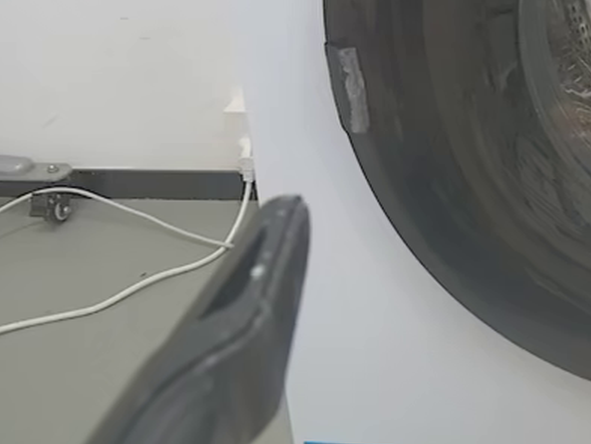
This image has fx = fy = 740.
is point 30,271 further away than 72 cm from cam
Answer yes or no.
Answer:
yes
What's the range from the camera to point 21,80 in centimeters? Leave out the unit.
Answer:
121.8
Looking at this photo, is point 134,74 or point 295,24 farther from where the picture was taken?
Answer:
point 134,74
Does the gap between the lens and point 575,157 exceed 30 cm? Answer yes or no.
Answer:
yes
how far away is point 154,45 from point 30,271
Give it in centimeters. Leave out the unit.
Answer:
36.4
